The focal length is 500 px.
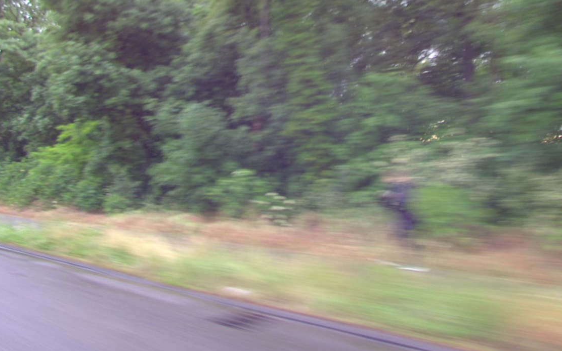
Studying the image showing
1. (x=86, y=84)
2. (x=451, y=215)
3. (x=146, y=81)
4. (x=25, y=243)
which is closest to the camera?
(x=451, y=215)

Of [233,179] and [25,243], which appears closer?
[25,243]

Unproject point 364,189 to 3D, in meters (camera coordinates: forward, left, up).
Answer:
(15.04, -2.52, -0.41)

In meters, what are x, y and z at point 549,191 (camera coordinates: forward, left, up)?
(9.84, -5.31, -0.30)

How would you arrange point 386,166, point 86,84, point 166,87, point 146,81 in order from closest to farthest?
point 386,166 → point 86,84 → point 146,81 → point 166,87

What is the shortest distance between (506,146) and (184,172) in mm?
10017

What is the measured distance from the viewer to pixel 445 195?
445 inches

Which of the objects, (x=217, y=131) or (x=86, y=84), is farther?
(x=86, y=84)

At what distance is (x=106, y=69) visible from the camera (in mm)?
20551

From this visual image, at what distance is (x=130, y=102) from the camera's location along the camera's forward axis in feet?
68.1

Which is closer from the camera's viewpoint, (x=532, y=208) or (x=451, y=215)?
(x=451, y=215)

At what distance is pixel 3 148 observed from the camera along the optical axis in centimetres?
3383

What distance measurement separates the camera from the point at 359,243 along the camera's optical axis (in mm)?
10680

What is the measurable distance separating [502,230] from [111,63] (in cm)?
1722

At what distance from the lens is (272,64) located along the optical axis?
1659cm

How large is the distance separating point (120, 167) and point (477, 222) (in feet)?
52.7

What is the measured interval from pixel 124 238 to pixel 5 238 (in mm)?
4812

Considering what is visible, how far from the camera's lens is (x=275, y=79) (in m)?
17.5

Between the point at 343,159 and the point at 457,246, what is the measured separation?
562 centimetres

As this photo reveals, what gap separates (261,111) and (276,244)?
6307 mm

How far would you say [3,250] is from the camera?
10959 mm

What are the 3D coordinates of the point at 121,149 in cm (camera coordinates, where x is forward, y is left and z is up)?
(2164, 678, 106)

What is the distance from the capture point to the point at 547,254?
8.22m
